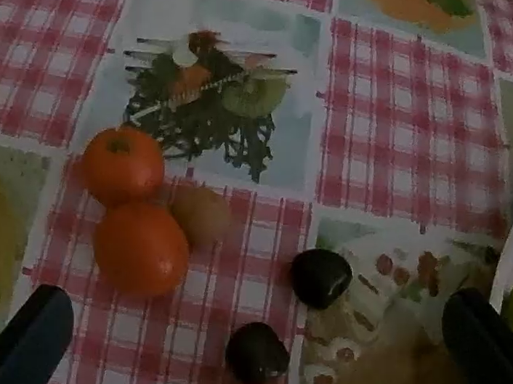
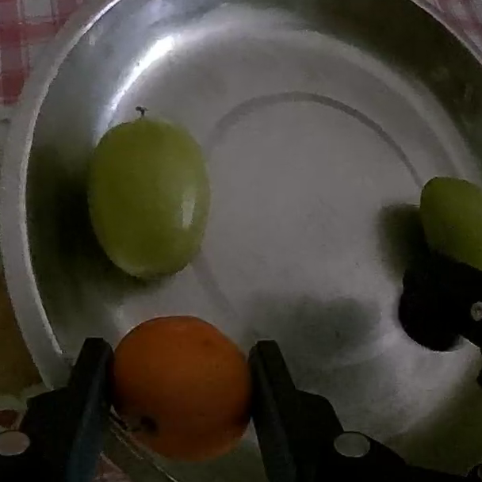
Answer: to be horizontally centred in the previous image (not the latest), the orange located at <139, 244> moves right.
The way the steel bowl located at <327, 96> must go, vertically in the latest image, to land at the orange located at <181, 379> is down.
